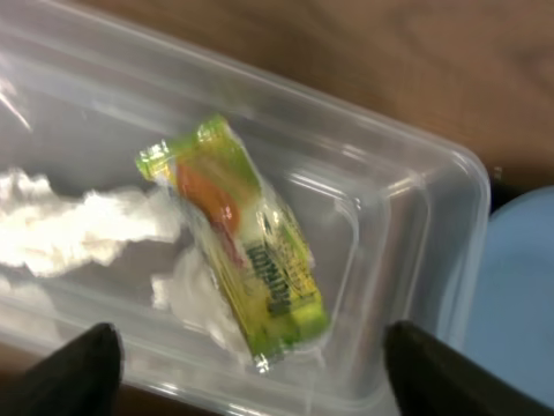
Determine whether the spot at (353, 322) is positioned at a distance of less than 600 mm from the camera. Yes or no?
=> yes
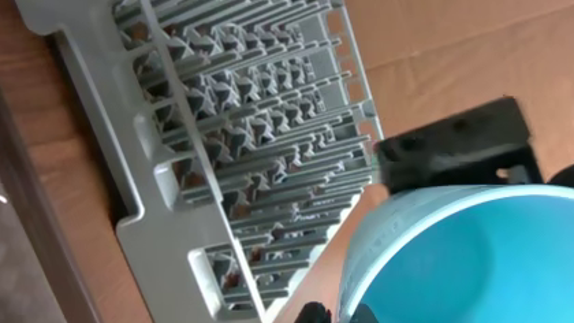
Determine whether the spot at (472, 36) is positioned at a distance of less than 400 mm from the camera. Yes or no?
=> no
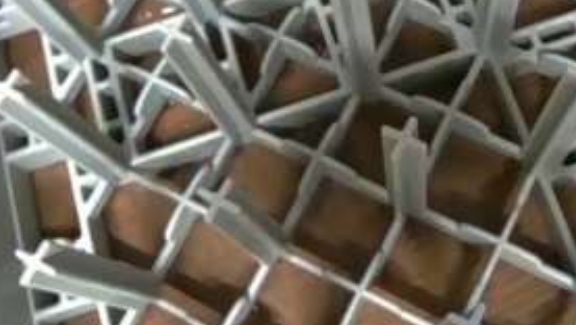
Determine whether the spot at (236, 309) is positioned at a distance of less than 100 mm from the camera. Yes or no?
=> no
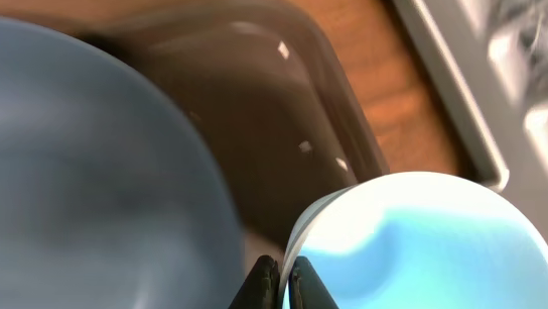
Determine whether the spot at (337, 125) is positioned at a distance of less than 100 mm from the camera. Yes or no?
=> no
